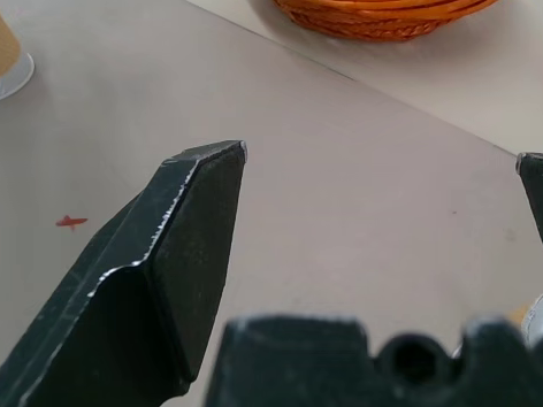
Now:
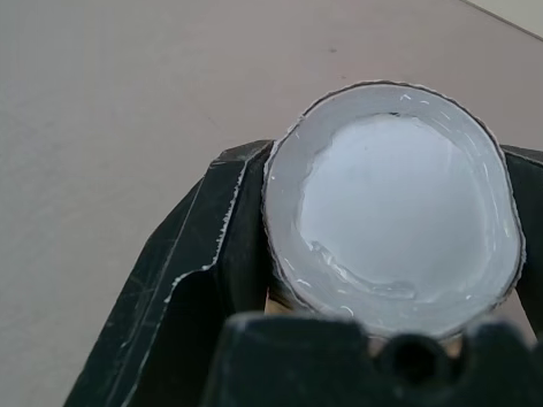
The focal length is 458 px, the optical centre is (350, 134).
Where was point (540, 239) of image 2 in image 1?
on the gripper
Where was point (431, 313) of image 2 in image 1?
out of view
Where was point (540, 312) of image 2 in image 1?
on the gripper
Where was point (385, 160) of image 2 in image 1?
out of view
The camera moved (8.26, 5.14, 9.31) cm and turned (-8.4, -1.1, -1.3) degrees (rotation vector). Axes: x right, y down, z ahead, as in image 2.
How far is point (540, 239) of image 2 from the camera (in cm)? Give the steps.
In image 1: it moves with the camera, so can't triangulate
Estimated depth: about 7.6 cm
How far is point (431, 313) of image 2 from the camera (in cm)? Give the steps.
In image 1: out of view, so can't triangulate
Estimated depth: about 7.0 cm
